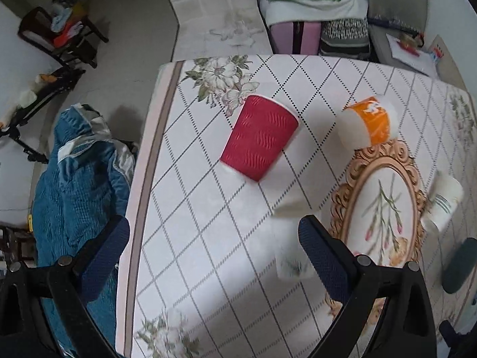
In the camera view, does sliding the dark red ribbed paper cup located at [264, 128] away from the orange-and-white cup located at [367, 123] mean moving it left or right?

Left.

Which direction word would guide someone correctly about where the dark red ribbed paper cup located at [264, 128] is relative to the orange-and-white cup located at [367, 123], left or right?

Left.

